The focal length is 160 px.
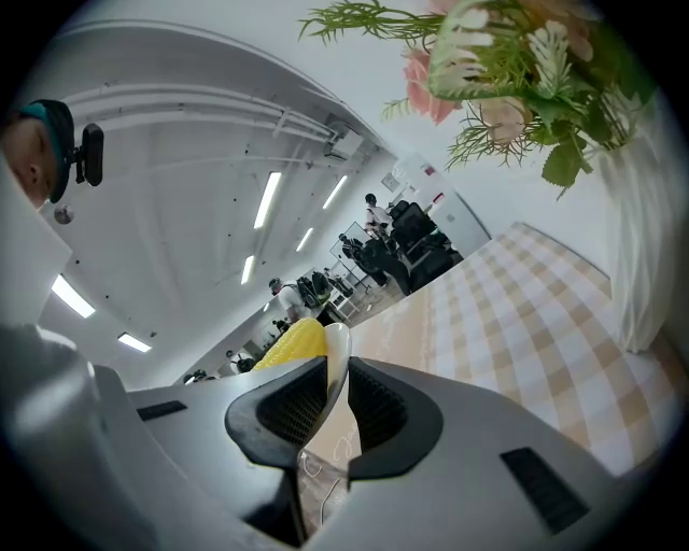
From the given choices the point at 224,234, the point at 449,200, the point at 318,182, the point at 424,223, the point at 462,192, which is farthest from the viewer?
the point at 318,182

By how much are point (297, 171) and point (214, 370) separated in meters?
5.125

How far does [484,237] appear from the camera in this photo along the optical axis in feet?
3.334

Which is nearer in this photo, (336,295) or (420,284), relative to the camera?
(420,284)

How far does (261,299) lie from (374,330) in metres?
4.285

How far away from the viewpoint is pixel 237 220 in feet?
8.532

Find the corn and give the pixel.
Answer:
(293, 342)

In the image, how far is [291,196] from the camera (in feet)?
10.509

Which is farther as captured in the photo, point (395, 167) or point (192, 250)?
point (192, 250)

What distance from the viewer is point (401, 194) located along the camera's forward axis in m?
3.700

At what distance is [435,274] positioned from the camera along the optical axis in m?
1.251

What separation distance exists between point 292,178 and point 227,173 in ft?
4.197

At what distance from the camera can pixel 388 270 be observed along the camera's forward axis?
150.1 centimetres

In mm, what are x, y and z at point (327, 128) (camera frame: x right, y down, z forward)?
(-212, -2119, 1891)

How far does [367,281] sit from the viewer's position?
421.4 cm

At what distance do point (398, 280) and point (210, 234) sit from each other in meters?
3.028

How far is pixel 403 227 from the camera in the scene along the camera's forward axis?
7.120ft

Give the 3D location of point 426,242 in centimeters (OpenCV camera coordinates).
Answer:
(101.4, -37.7, 180.5)
